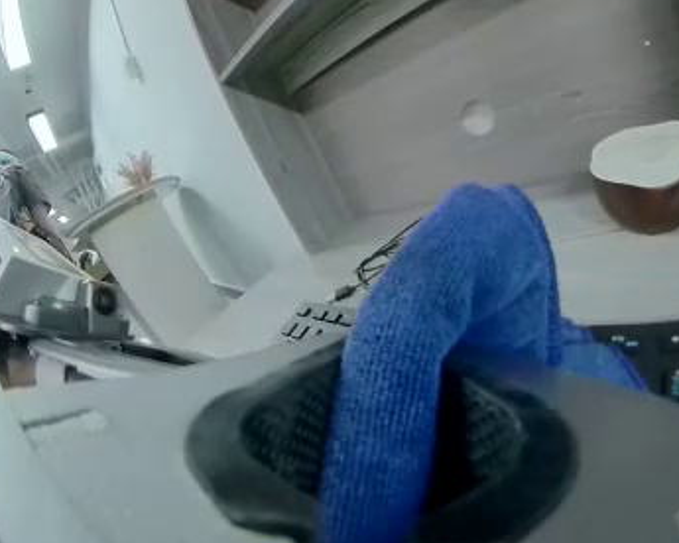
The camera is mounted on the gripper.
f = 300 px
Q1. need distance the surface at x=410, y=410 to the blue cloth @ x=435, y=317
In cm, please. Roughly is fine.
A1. 3cm.

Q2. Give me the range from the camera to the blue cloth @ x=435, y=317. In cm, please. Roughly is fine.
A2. 8cm.

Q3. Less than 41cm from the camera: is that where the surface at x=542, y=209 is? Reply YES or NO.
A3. YES.

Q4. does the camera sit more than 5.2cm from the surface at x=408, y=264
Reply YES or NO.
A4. YES.

